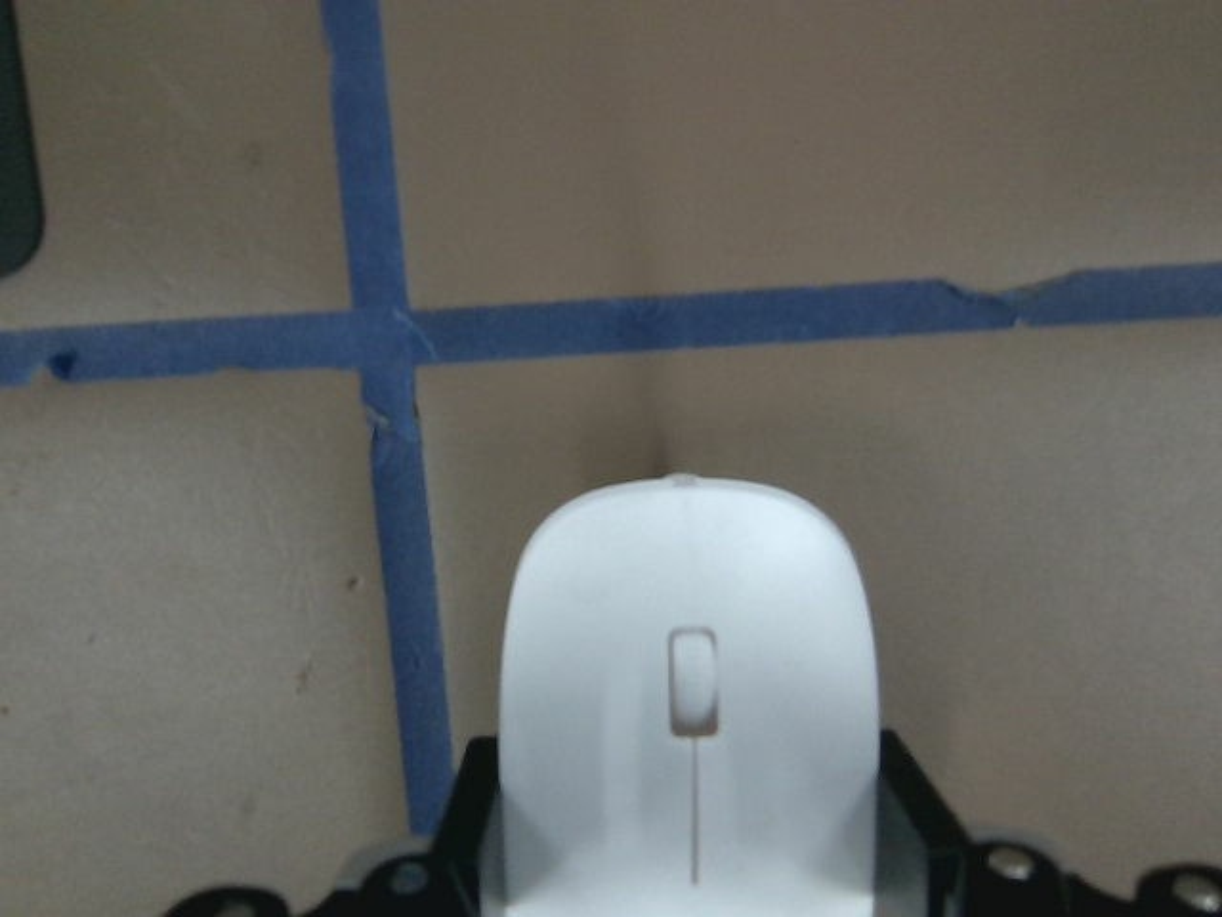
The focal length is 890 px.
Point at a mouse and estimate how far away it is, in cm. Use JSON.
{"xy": [690, 753], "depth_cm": 13.2}
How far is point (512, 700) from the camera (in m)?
0.13
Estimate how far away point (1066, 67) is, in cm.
15.7
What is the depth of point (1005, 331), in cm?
16.6
